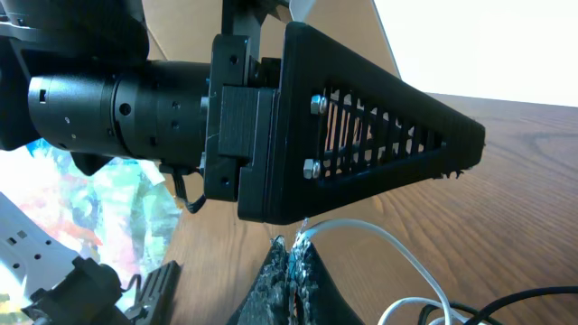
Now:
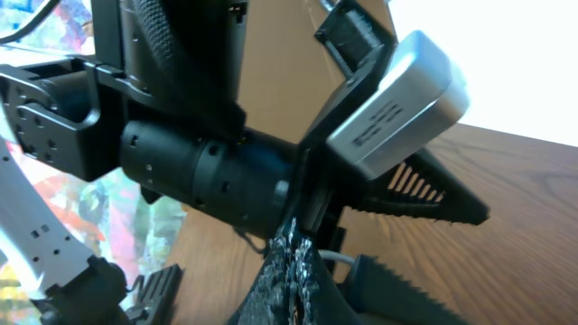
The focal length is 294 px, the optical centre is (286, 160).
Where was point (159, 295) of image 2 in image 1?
[158, 292]
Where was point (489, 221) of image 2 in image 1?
[481, 185]
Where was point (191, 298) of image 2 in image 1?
[190, 292]
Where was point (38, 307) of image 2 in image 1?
[29, 315]
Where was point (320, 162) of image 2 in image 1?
moved
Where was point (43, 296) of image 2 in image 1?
[30, 302]
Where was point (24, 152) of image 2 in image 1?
out of view
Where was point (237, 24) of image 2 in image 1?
moved
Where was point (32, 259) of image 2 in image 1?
[13, 266]
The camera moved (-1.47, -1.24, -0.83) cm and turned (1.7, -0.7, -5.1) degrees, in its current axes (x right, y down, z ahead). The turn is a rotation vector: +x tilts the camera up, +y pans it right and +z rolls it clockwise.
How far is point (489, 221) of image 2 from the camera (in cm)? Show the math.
Match in image 1: (481, 185)
Lens distortion: small
Corrected for the turn = (481, 185) rotated by (-1.7, 0.7, 5.1) degrees = (484, 212)
Disparity in y = 212 − 221 = -9 px, too small to triangulate
Depth ≈ 40.3 cm
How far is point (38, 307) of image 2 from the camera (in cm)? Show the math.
Match in image 1: (29, 315)
Lens distortion: small
Corrected for the turn = (29, 315) rotated by (-1.7, 0.7, 5.1) degrees = (18, 301)
Disparity in x = 18 − 38 = -20 px
Pixels from centre = 18 − 286 = -268 px
Depth = (focal length × move right − pixels from centre × move ahead) ÷ disparity = (294 × (-1.47) − (-268) × (-0.83)) ÷ (-20) = (-432.18 − 222.44) ÷ (-20) = -654.62 ÷ (-20) = 32.7 cm
